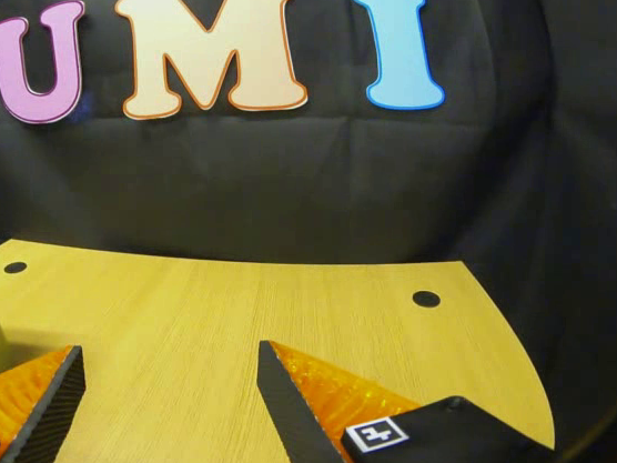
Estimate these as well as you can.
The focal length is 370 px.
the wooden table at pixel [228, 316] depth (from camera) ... 53.3 cm
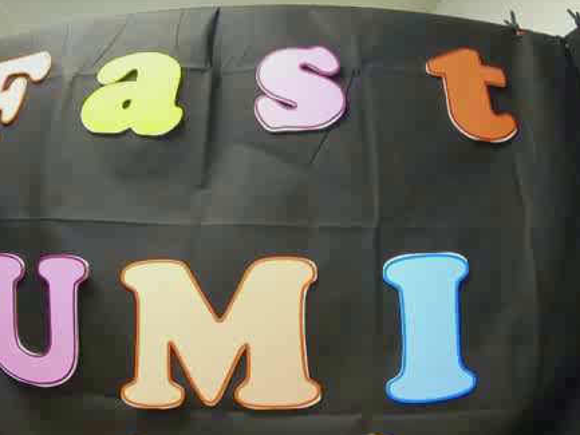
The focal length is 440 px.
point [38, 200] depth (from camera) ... 76.9 cm
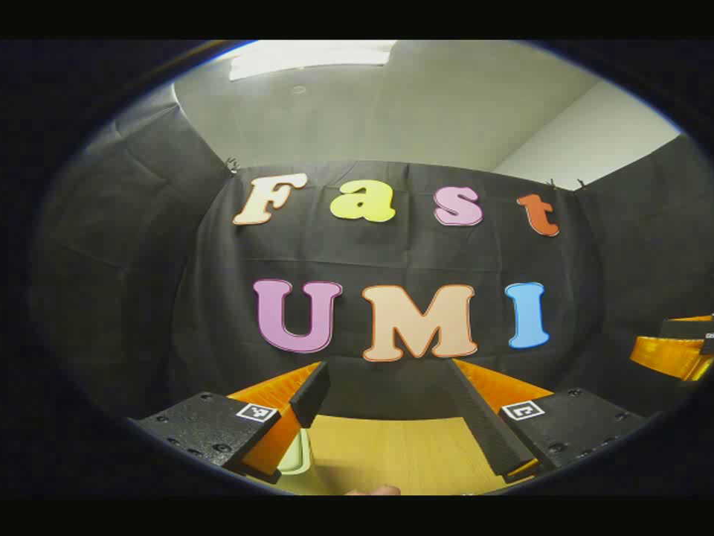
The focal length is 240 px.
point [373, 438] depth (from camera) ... 59.0 cm
